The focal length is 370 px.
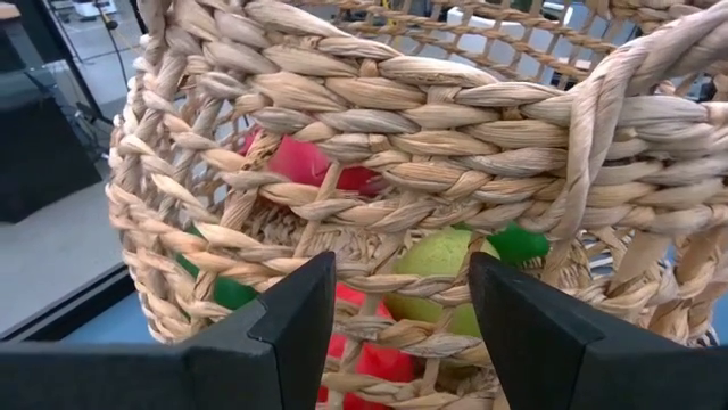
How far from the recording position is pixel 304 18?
0.339 feet

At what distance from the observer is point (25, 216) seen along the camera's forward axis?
1796mm

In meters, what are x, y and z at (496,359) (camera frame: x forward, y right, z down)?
(0.089, 0.031, 0.037)

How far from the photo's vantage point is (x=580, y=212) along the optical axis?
0.308 ft

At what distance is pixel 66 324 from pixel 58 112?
210.7cm

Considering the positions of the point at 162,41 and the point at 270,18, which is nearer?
the point at 270,18

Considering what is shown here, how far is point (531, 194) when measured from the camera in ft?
0.325

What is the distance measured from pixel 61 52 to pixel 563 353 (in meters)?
3.090

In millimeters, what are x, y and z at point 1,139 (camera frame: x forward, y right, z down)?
(1656, -1657, -310)

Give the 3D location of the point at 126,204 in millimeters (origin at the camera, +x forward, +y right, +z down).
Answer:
(147, -97, -1)

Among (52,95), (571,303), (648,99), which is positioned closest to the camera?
(571,303)

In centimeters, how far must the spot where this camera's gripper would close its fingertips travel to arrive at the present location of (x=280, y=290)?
4.1

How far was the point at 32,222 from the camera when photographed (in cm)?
174.4

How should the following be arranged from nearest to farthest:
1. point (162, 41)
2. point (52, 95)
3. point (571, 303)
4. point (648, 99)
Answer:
point (571, 303) < point (648, 99) < point (162, 41) < point (52, 95)

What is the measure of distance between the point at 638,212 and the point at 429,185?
2.36 inches

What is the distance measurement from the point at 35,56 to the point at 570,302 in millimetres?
2627

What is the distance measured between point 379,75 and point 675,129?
78 millimetres

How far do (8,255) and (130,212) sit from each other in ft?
6.703

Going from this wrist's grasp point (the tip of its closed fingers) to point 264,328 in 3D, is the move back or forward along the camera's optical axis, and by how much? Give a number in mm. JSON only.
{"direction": "back", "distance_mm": 46}

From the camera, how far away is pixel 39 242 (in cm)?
163.2

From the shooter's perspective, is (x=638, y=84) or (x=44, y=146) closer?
(x=638, y=84)

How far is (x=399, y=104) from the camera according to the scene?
0.322ft

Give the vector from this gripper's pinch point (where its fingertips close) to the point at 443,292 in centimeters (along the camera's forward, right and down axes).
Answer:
(0.3, 1.3, 0.7)

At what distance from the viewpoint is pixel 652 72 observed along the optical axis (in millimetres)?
87

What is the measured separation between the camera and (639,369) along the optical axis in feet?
0.154

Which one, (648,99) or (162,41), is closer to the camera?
(648,99)

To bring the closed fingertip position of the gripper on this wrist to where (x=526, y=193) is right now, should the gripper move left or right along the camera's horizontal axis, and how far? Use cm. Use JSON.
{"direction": "right", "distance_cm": 3.2}
